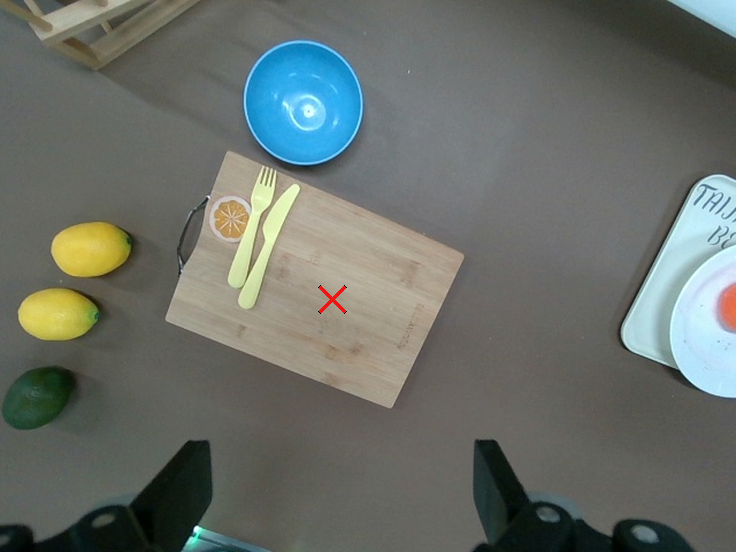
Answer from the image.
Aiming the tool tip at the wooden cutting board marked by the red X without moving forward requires 0.042 metres left and 0.001 metres up.
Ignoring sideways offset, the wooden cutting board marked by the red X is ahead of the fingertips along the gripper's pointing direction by 0.425 metres.
